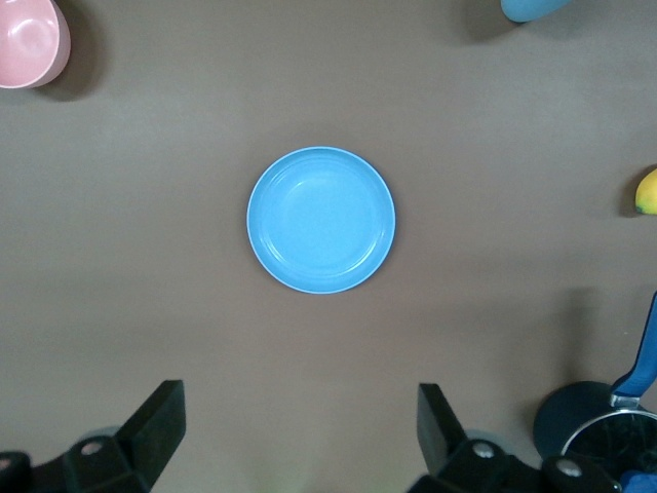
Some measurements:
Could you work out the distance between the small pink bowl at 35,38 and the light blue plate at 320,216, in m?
0.434 meters.

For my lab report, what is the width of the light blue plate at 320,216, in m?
0.199 meters.

